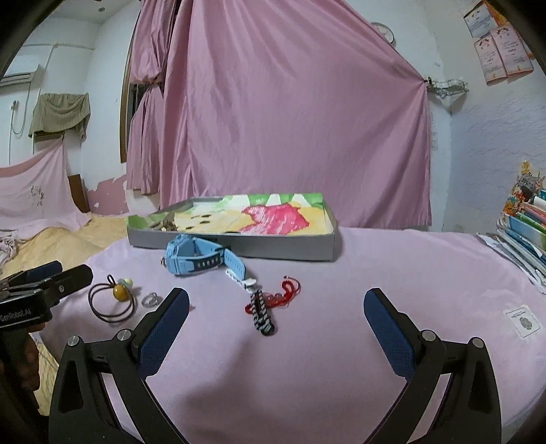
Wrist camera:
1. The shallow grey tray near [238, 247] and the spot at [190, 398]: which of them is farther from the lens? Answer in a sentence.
Of the pair the shallow grey tray near [238, 247] and the spot at [190, 398], the one farther out is the shallow grey tray near [238, 247].
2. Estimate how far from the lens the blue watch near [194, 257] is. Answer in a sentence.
From where the picture was taken, the blue watch near [194, 257] is about 23 cm away.
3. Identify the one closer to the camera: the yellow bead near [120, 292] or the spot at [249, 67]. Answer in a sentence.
Weighing the yellow bead near [120, 292] against the spot at [249, 67] for camera distance, the nearer is the yellow bead near [120, 292].
